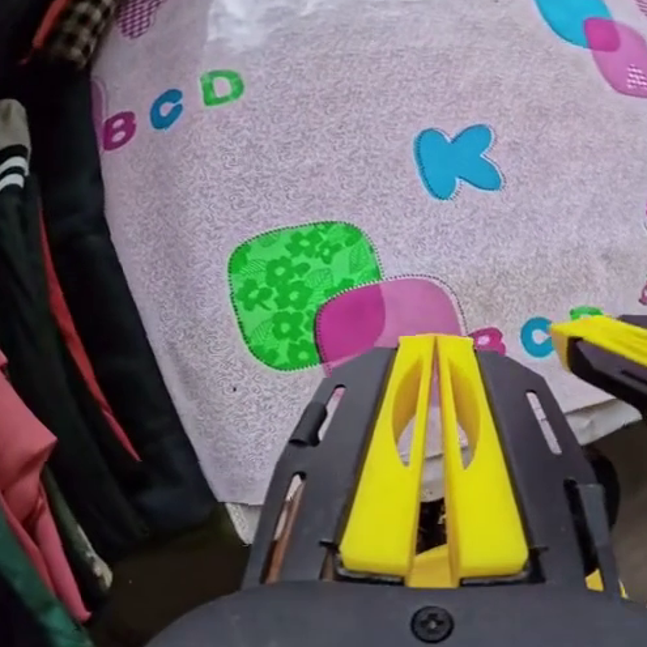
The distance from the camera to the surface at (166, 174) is 40 centimetres.
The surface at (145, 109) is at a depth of 40 centimetres.
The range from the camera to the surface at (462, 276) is 39 centimetres.
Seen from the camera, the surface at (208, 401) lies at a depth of 41 centimetres.
